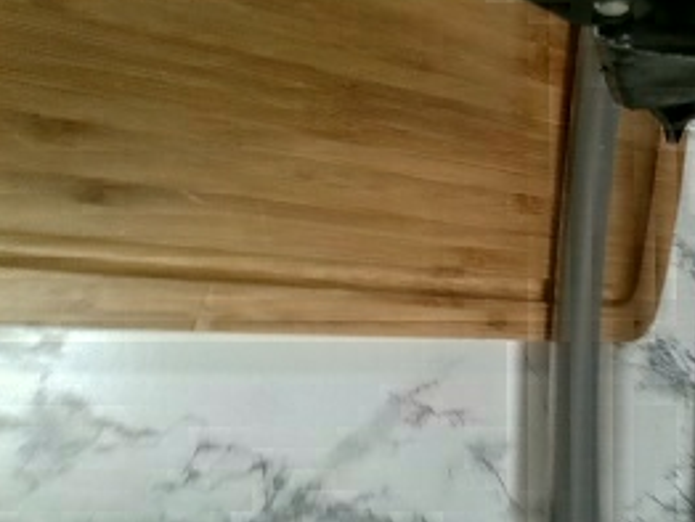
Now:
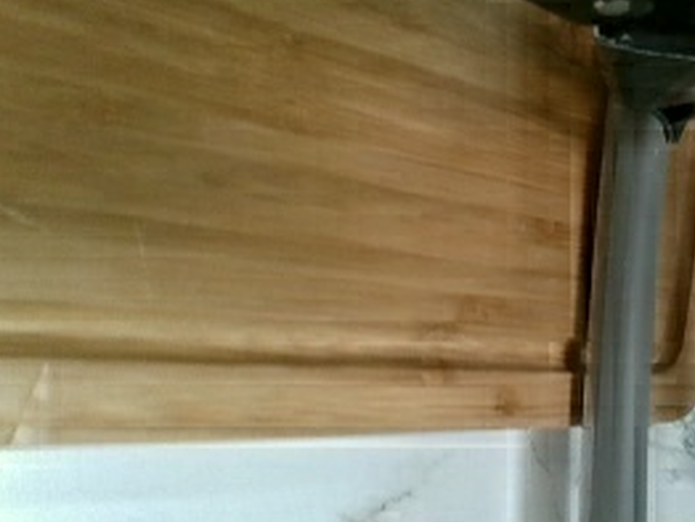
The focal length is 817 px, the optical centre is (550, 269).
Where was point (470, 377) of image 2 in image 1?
[472, 303]
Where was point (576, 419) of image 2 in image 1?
[549, 335]
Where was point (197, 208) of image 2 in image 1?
[294, 192]
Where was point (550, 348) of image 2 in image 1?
[529, 285]
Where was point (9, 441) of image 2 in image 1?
[192, 328]
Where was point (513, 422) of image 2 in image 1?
[503, 335]
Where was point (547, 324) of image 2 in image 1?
[527, 268]
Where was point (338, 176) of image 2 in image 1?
[380, 170]
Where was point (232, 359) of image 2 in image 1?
[316, 285]
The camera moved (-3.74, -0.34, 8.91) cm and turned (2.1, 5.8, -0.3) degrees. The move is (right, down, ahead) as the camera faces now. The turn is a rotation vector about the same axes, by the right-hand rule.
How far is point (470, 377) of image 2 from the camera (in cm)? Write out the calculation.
Same point in image 1: (472, 303)
Lens distortion: small
Without the rotation = (472, 303) rotated by (-2.1, -5.8, 0.3) degrees = (387, 333)
Disparity in x = 387 - 470 = -83 px
Pixels from centre = 387 - 550 = -163 px
Depth = (focal length · move right - pixels from centre · move ahead) / disparity = (817 · (-3.74) - (-163) · 8.91) / (-83) = (-3055.58 - (-1452.33)) / (-83) = -1603.25 / (-83) = 19.3 cm
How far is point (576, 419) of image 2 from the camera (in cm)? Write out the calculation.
Same point in image 1: (549, 335)
Lens distortion: small
Without the rotation = (549, 335) rotated by (-2.1, -5.8, 0.3) degrees = (465, 365)
Disparity in x = 465 - 576 = -111 px
Pixels from centre = 465 - 550 = -85 px
Depth = (focal length · move right - pixels from centre · move ahead) / disparity = (817 · (-3.74) - (-85) · 8.91) / (-111) = (-3055.58 - (-757.35)) / (-111) = -2298.23 / (-111) = 20.7 cm
